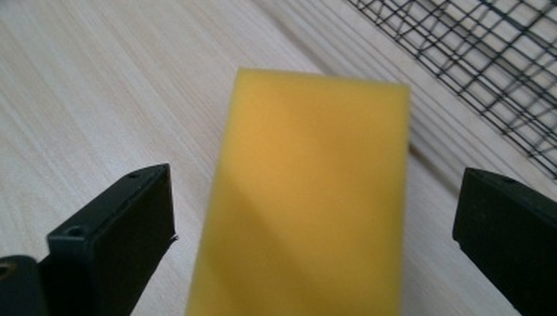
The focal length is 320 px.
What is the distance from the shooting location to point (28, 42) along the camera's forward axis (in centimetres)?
18.3

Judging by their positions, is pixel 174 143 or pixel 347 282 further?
pixel 174 143

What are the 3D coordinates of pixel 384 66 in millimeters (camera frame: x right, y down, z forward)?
(53, -46, 159)

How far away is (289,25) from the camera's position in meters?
0.169

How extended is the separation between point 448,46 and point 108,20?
18.4cm

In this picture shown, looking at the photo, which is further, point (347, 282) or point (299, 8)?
point (299, 8)

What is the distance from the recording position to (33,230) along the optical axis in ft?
0.504

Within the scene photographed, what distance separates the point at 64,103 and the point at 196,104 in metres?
0.073

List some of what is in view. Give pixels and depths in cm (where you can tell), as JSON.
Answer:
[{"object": "black wire basket", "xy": [486, 42]}, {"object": "yellow sponge", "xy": [314, 125], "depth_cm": 12.3}]

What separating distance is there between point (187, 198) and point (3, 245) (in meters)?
0.091

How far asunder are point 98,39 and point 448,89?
0.614 ft

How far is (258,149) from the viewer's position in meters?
0.122

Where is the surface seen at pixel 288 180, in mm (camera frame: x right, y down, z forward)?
(4, 8, 118)

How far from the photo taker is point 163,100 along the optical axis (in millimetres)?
165

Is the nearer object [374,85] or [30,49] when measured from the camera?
[374,85]

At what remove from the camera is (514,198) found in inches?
2.78

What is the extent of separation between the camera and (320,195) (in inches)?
4.55

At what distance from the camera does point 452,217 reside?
0.140 metres
